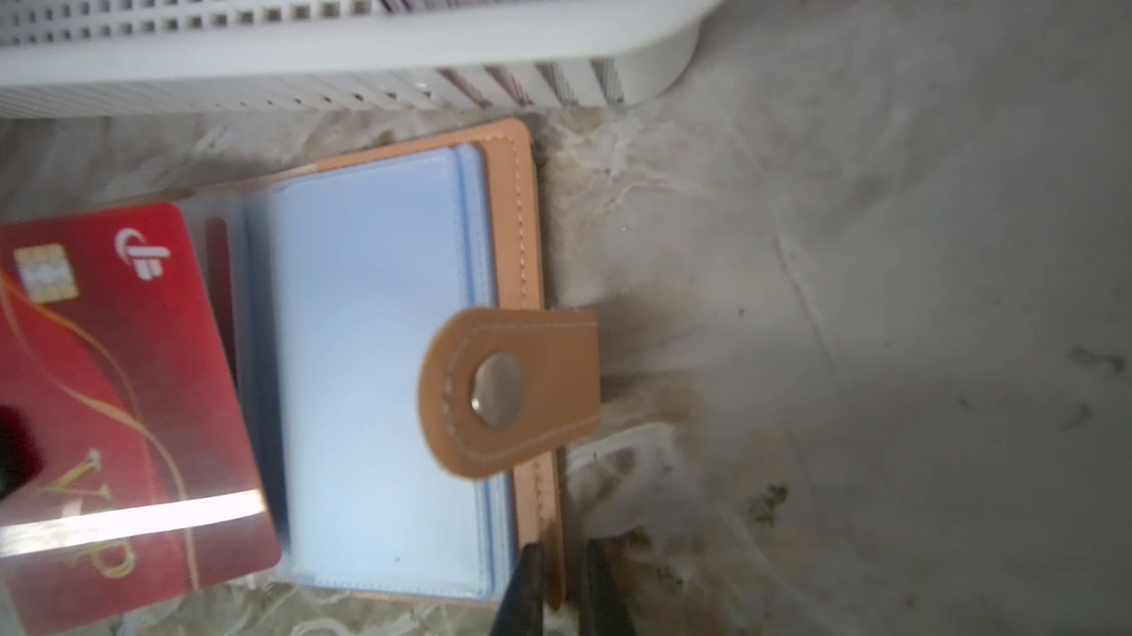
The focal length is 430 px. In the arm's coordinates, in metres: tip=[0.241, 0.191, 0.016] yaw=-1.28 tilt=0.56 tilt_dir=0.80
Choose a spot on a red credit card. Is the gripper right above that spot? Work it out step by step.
Red credit card: at (107, 405)
Spot straight below the gripper: (566, 564)
Offset right in the picture ~ -0.103 m
Offset up in the picture ~ 0.031 m
Picture right, in the arm's axes = (cos(yaw), sin(yaw)) = (cos(-1.28), sin(-1.28)) = (0.287, -0.958)
Picture up, in the arm's axes = (-sin(yaw), cos(yaw)) = (0.958, 0.287)
Move = offset right * picture right + offset up * picture up = -0.103 * (0.287, -0.958) + 0.031 * (0.958, 0.287) = (0.000, 0.108) m
Goal = tip + move = (0.241, 0.191) + (0.000, 0.108) = (0.241, 0.299) m
Distance to move = sqrt(0.000**2 + 0.108**2) = 0.108 m
Lined up (within 0.02 m)? 0.108 >= 0.02, so no
